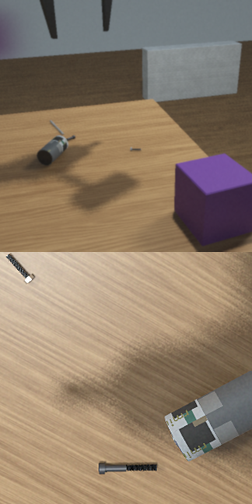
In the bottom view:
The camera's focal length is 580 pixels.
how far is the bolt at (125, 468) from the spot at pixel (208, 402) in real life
0.060m.
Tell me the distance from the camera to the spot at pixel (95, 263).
0.285m.
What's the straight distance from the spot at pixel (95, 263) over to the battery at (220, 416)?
0.097m.
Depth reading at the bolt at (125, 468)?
0.313m.
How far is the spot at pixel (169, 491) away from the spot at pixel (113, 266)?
0.127m.
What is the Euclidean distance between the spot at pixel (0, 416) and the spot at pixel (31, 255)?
0.087m.
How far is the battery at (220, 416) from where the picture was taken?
0.285m.
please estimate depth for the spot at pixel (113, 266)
0.286m.
